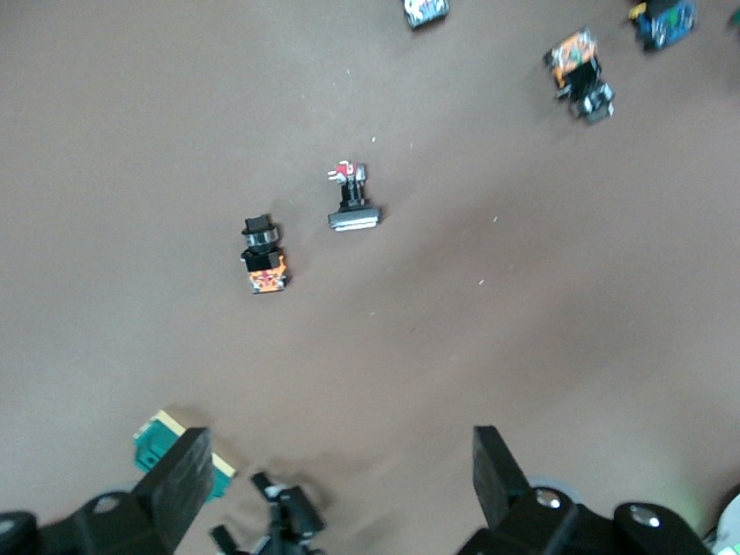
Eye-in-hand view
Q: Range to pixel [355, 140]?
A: Pixel [355, 140] sits about 43.5 cm away.
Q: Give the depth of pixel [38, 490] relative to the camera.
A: Estimated at 58.8 cm.
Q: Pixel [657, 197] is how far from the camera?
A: Somewhere near 43.7 cm.
